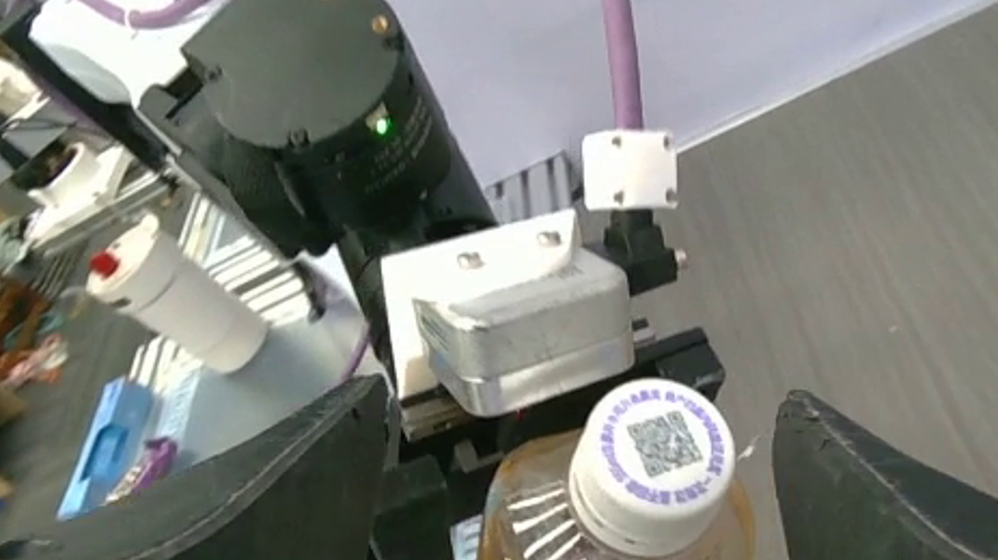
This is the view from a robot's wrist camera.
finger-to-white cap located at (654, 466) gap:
23 mm.
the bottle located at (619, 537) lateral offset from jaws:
Right by 8 mm.
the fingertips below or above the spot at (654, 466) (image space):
Above.
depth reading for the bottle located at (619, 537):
164 mm.
